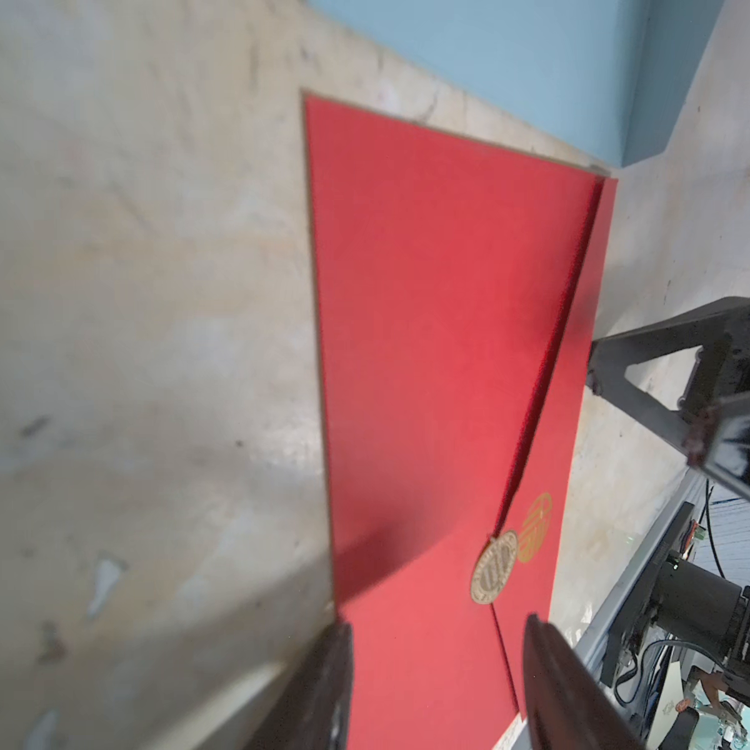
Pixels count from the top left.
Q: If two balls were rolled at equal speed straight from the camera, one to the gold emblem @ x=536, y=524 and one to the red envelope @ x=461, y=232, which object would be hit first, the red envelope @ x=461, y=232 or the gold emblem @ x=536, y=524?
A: The red envelope
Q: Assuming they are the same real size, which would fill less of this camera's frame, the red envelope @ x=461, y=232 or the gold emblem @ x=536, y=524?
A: The gold emblem
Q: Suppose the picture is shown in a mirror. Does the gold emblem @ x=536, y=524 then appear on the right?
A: No
